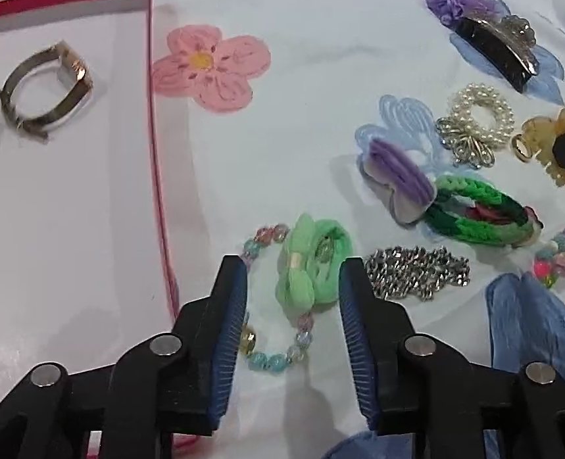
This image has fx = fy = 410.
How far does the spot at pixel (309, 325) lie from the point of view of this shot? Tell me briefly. Estimated at 7.6 inches.
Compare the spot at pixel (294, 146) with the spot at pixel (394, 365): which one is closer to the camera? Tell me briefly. The spot at pixel (394, 365) is closer to the camera.
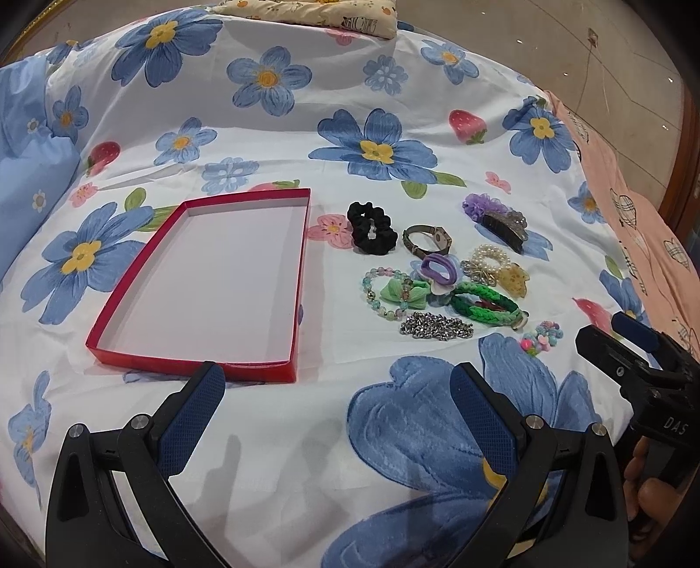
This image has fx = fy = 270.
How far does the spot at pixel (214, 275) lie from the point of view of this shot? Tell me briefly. Estimated at 11.0 inches.
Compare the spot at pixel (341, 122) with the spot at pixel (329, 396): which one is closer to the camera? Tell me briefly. The spot at pixel (329, 396) is closer to the camera.
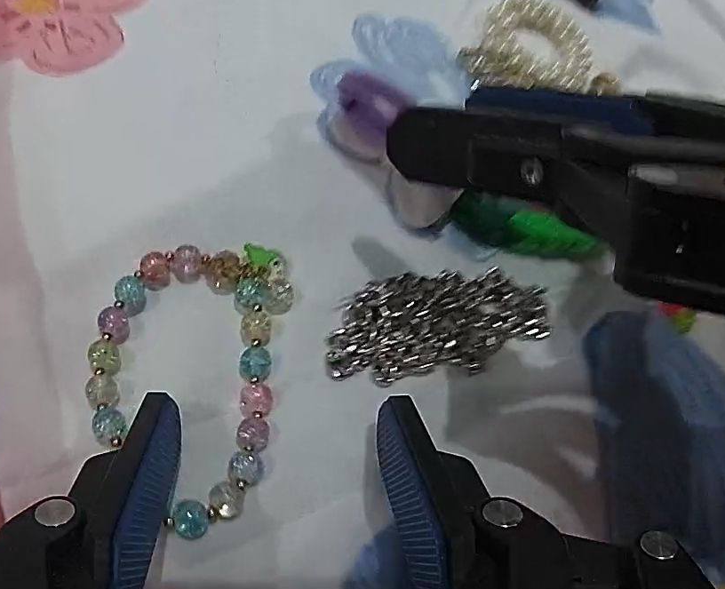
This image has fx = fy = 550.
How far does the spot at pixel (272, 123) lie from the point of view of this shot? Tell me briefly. Estimated at 6.6 inches.
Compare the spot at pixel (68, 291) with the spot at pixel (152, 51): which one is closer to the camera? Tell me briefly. The spot at pixel (68, 291) is closer to the camera.
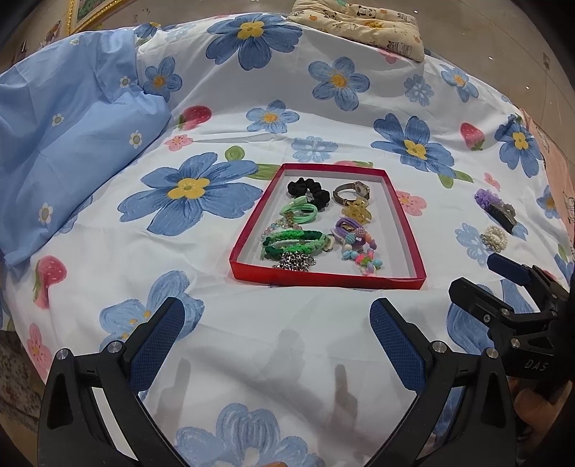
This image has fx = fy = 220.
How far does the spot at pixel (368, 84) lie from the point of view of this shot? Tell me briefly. Estimated at 19.3 inches.
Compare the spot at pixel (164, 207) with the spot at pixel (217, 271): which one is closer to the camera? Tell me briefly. The spot at pixel (217, 271) is closer to the camera.
